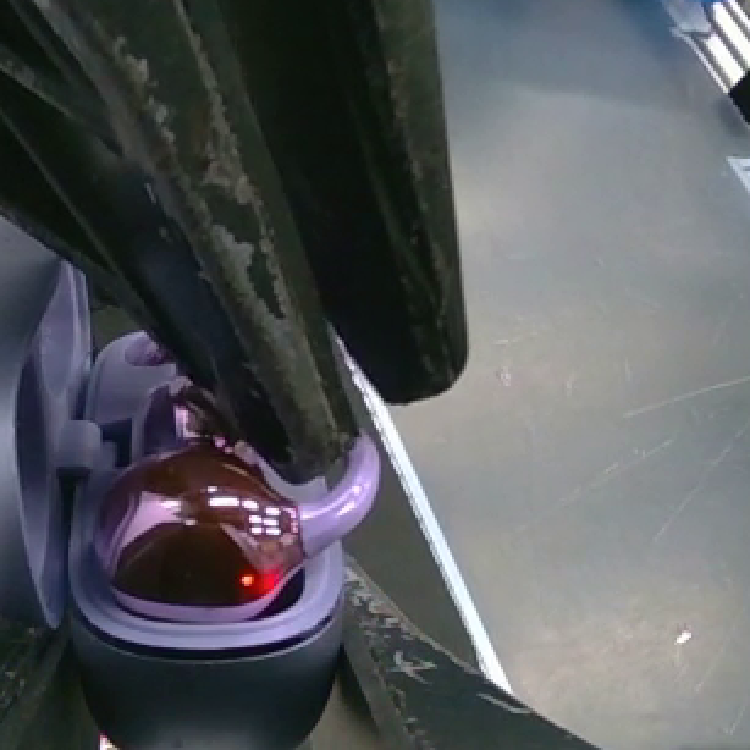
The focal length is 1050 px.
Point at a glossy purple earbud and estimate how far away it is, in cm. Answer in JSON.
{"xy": [203, 538], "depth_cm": 9.8}
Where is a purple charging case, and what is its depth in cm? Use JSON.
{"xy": [3, 392], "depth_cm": 9.7}
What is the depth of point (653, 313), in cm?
58.4
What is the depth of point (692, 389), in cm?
56.4
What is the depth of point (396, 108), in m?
0.084
